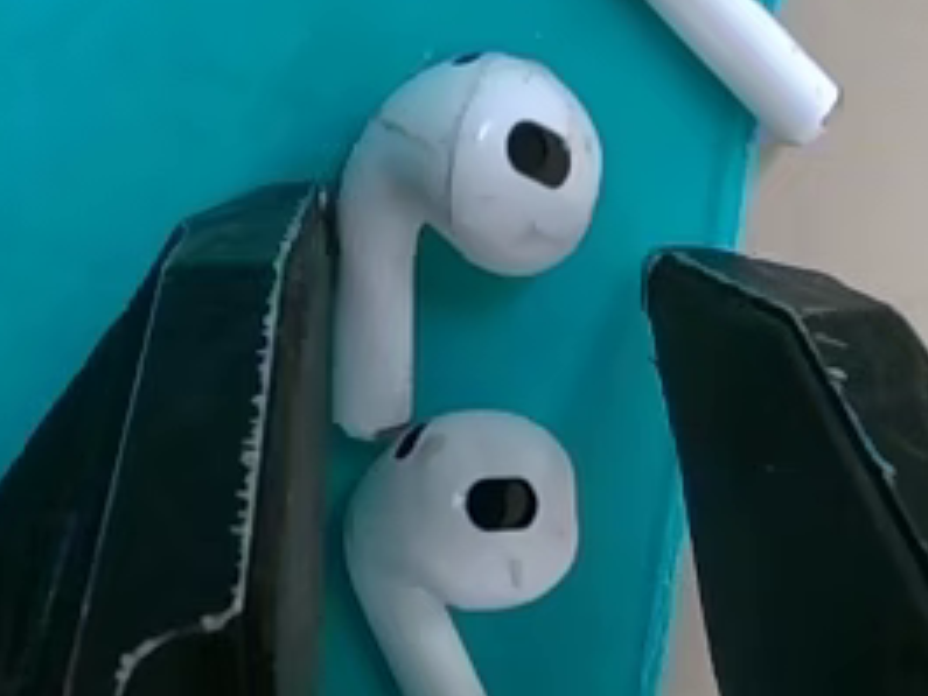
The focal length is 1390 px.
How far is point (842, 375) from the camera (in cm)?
7.4
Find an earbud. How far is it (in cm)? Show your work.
Pixel: (467, 512)
Edges: (393, 678), (515, 418)
Size in pixels = sqrt((515 - 393)**2 + (678 - 418)**2) = 287 px
Real size ~ 2.3 cm
Depth = focal length * real size / size in pixels = 1390 * 2.3 / 287 = 11.1 cm
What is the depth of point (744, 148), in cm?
11.4
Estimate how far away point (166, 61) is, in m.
0.103
